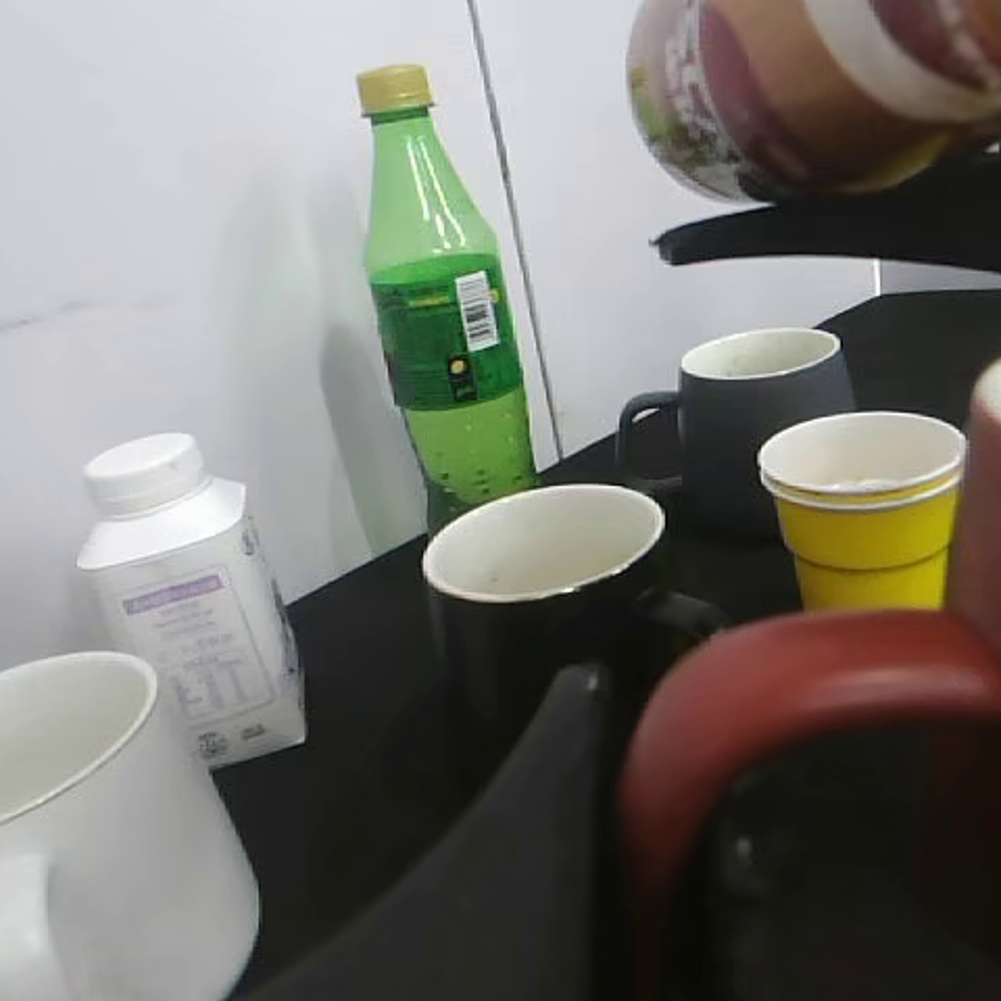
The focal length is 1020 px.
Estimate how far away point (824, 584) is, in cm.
36.3
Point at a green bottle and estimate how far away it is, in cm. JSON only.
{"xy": [438, 313], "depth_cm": 44.4}
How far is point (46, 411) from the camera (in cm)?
42.7
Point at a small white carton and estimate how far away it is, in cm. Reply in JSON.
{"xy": [188, 595], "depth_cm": 36.3}
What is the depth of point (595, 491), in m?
0.360
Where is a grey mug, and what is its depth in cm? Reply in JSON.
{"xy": [751, 418], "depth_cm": 46.4}
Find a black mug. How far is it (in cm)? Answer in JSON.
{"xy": [555, 605], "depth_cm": 30.0}
